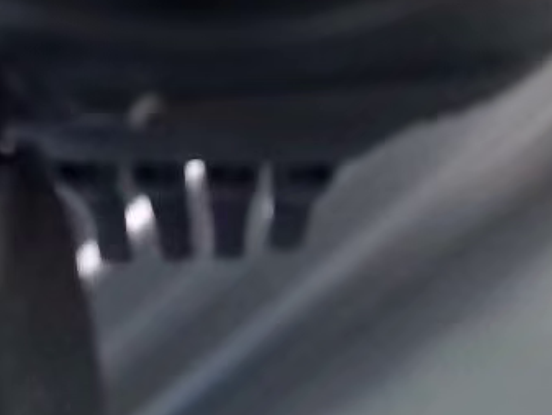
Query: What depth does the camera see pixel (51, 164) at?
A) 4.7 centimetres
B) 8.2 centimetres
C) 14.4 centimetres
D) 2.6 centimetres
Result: B
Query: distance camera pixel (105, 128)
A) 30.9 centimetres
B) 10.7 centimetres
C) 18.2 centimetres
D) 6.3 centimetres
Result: D
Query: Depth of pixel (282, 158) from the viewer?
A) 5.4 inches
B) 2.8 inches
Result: B
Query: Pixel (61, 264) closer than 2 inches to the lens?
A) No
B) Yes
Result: A
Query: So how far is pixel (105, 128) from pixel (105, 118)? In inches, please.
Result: 0.1 inches
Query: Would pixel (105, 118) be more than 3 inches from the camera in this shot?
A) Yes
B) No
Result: B
